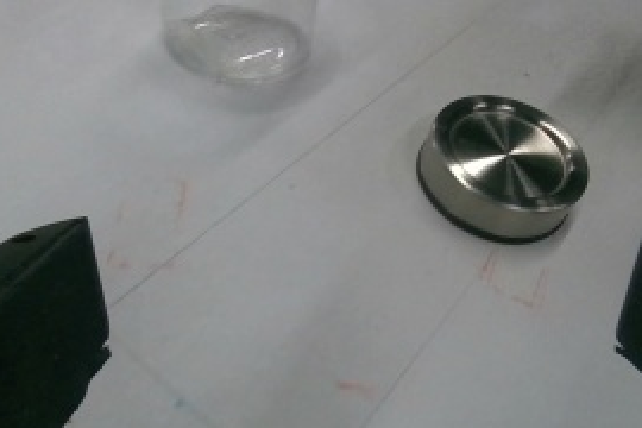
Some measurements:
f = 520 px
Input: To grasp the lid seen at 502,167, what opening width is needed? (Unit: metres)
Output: Roughly 0.066m.
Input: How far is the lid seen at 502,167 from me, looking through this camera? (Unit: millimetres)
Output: I'd estimate 217mm.
